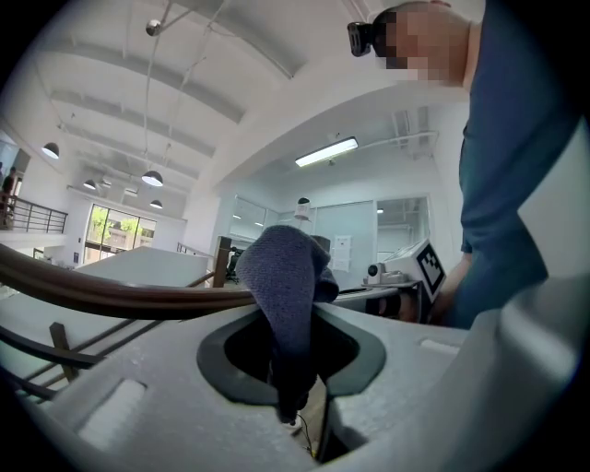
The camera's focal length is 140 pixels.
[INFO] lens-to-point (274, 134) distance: 1.20 m
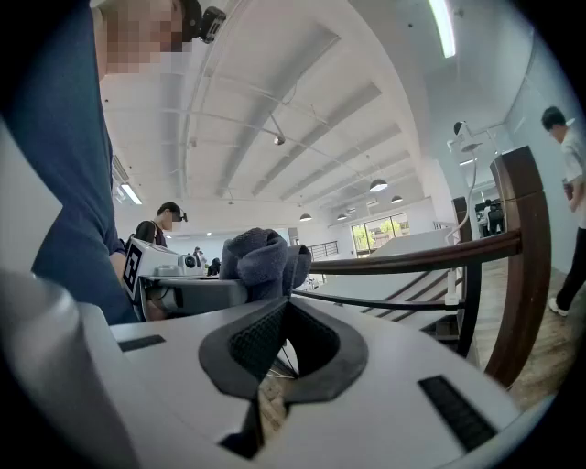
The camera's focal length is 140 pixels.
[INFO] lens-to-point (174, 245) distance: 4.44 m
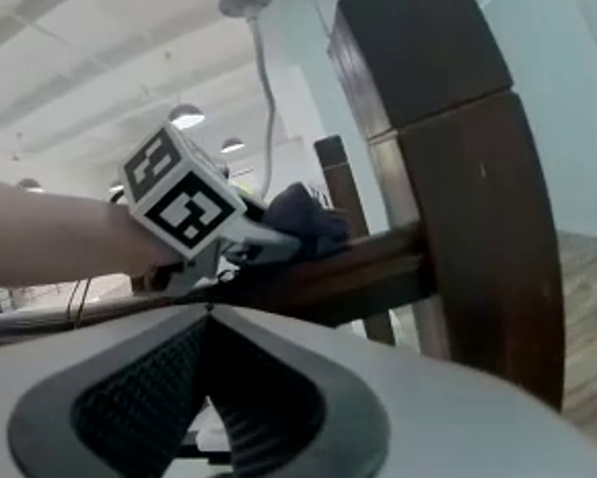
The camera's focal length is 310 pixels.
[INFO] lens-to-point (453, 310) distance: 0.32 m
